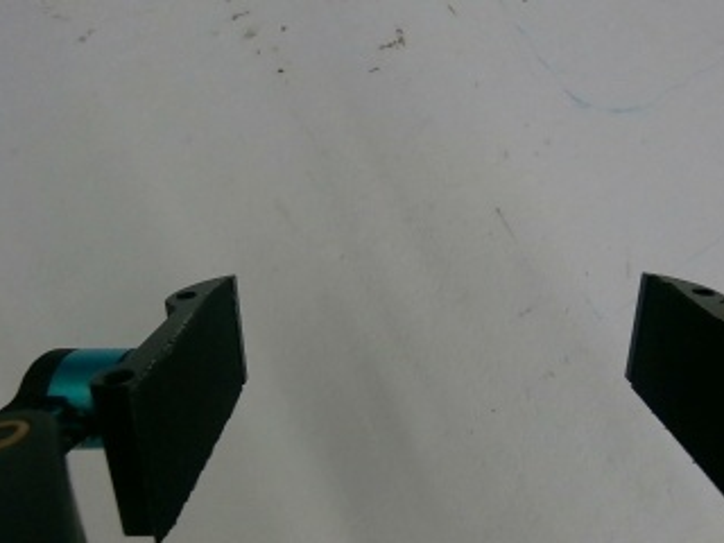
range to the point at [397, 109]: 8.7 in.
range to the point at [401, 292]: 8.0 in.
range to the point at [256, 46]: 8.7 in.
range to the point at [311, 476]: 7.3 in.
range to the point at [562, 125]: 8.9 in.
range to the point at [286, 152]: 8.3 in.
